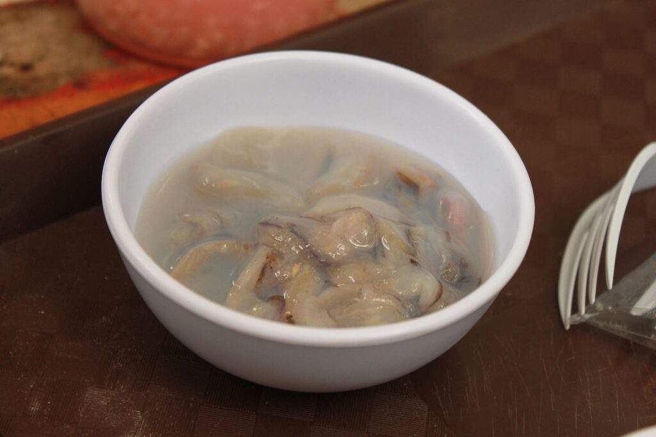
Tell me the actual length of the bowl rim. Tell me briefly.
=> 10.5 cm end to end.
